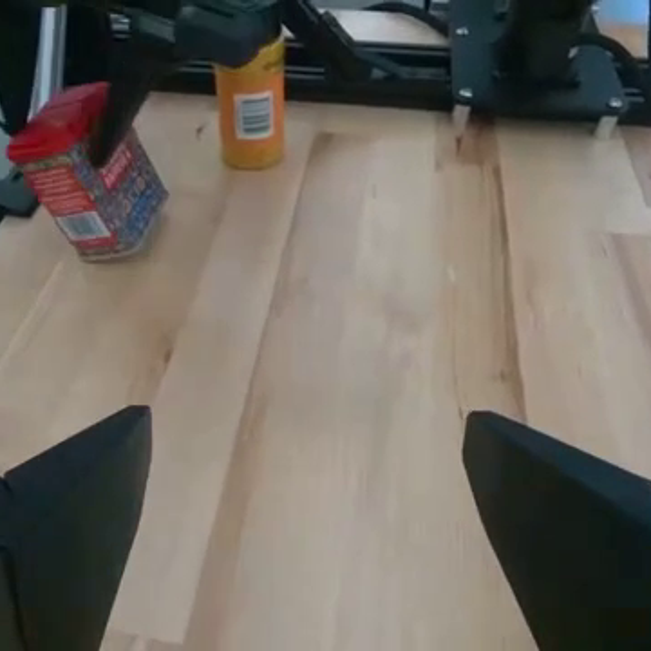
To close the gap between the yellow bottle at (252, 84) and the red lid by moving only the yellow bottle at (252, 84), which way should the arm slide it in the image, left or right? -> left
To grab the red lid, should the gripper head right or left in the camera's view? -> left
